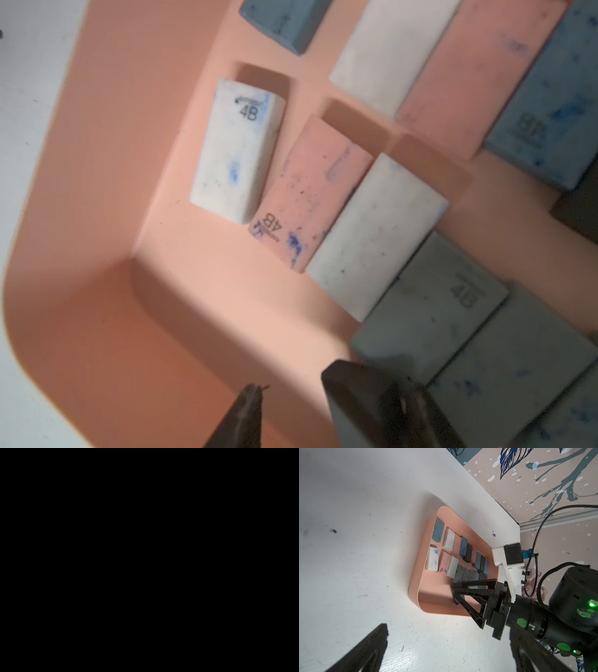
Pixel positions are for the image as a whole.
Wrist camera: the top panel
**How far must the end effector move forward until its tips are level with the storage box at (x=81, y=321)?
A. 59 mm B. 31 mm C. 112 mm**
B. 31 mm

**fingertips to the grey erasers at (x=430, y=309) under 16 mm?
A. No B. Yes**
A. No

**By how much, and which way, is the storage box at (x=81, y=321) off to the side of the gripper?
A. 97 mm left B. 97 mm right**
A. 97 mm left

